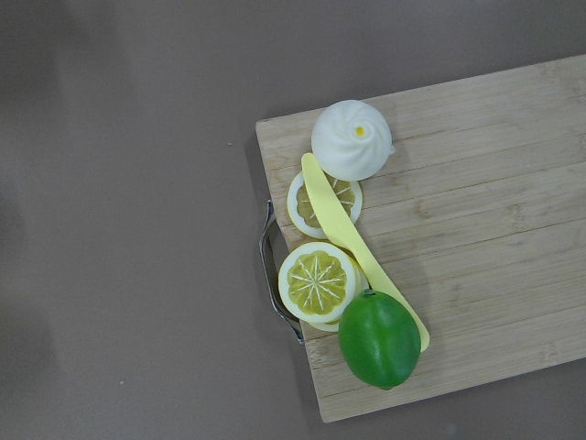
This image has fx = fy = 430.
Say the depth of the point at (250, 31). Measure in millimetres. Leave out the unit.
385
Say the depth of the point at (529, 317). Measure in millimetres. Leave out the unit.
350
Say the depth of the point at (217, 418). Measure in millimetres. Leave out the unit.
351
Say the depth of the point at (27, 24). Measure in millimetres. Leave out the unit.
370
Say the depth of the point at (50, 315). Measure in millimetres. Leave out the unit.
349
